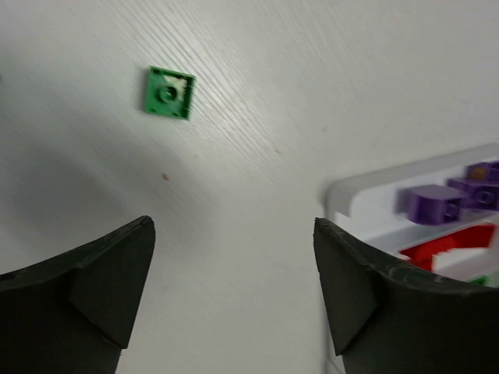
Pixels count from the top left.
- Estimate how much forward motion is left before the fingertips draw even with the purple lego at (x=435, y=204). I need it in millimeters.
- 106 millimeters
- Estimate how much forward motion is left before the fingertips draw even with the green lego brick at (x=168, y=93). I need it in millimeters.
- 113 millimeters
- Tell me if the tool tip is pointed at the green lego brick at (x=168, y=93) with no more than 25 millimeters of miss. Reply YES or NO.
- NO
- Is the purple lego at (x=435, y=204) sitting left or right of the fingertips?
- right
